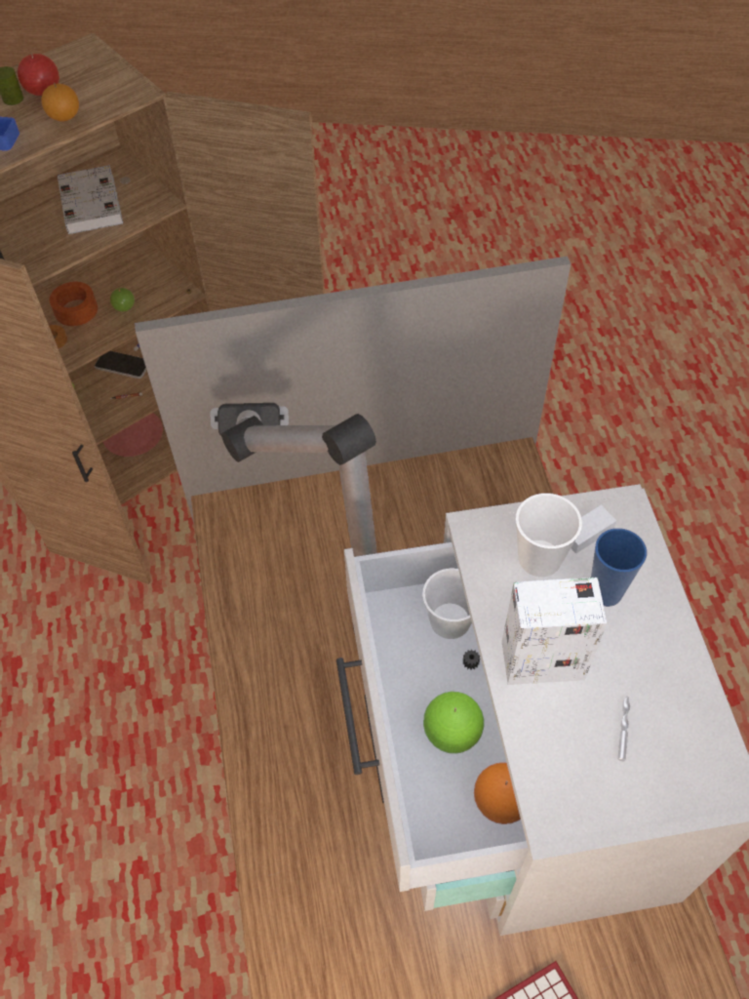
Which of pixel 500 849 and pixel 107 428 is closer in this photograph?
pixel 500 849

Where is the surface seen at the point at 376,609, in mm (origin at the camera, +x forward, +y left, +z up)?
(1513, -4, -167)

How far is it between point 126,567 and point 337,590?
1055 millimetres

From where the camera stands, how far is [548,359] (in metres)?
1.88

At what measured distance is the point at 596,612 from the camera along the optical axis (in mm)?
1169

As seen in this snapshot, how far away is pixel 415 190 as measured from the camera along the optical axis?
3.71 m

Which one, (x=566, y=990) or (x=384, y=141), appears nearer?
(x=566, y=990)

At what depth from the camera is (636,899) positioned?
147.0 centimetres

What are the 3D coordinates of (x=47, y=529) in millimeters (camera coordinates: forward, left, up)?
(2715, 892, -81)

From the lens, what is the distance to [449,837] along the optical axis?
51.96 inches

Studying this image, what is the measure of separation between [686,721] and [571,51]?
3032mm

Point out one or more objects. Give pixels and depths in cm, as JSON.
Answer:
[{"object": "cup", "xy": [547, 530], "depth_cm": 139.3}]

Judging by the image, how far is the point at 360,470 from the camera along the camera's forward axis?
1.45 m

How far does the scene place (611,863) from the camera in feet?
4.11

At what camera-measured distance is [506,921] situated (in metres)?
1.45

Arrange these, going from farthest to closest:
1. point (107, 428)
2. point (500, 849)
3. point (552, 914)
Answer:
1. point (107, 428)
2. point (552, 914)
3. point (500, 849)

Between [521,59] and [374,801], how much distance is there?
2955mm

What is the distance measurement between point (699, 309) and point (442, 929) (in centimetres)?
243.2
